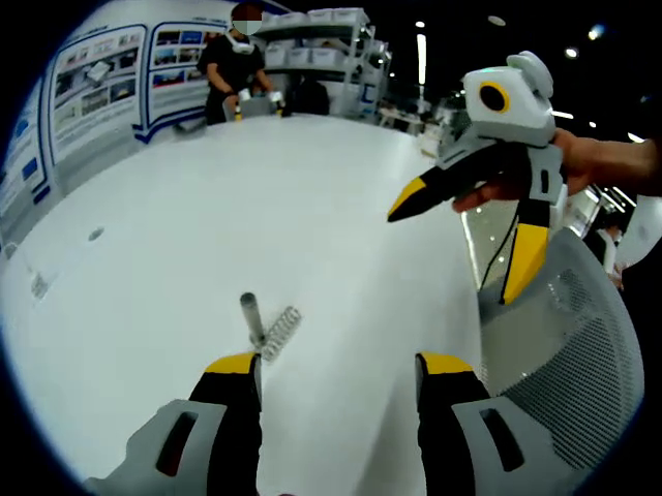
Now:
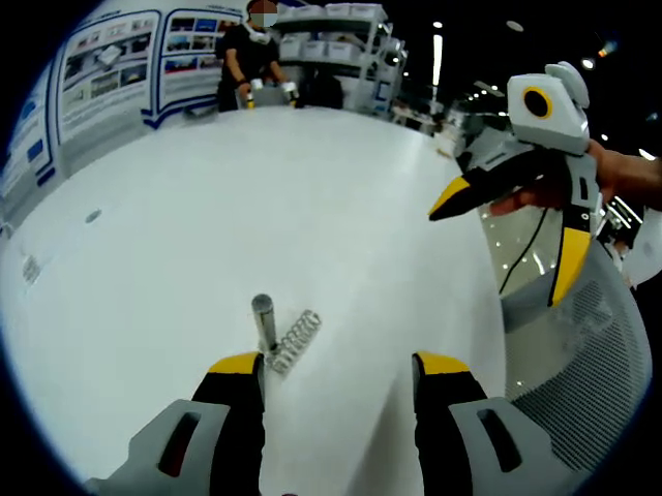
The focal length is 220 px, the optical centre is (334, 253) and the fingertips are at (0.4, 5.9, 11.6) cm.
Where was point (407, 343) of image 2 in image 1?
[385, 339]
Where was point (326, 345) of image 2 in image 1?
[310, 337]
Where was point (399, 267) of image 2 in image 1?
[377, 267]
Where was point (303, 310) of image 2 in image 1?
[286, 306]
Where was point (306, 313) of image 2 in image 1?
[288, 309]
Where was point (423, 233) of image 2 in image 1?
[401, 234]
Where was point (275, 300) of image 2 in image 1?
[259, 298]
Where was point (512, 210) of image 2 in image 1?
[474, 206]
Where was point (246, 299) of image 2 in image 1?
[235, 299]
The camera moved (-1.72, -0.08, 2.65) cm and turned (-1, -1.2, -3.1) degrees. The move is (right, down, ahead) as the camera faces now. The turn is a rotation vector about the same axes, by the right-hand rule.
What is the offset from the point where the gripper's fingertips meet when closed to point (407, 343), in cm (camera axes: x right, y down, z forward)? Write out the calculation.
Same point in image 1: (385, 339)
Lens distortion: too large to triangulate
Depth by eye: about 16.4 cm
Right of the camera: about 6.0 cm
Down from the camera: about 7.5 cm
From the fingertips = (right, down, depth) - fingertips = (6.0, 7.5, 16.4) - (0.4, 5.9, 11.6) = (5.6, 1.6, 4.8) cm
Is that point where the fingertips would close? no
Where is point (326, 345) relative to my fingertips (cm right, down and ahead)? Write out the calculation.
Same point in image 1: (310, 337)
Lens distortion: too large to triangulate
Depth by eye: about 15.4 cm
Right of the camera: about -0.6 cm
Down from the camera: about 6.9 cm
From the fingertips = (right, down, depth) - fingertips = (-0.6, 6.9, 15.4) - (0.4, 5.9, 11.6) = (-1.0, 1.0, 3.8) cm
Is that point where the fingertips would close? no
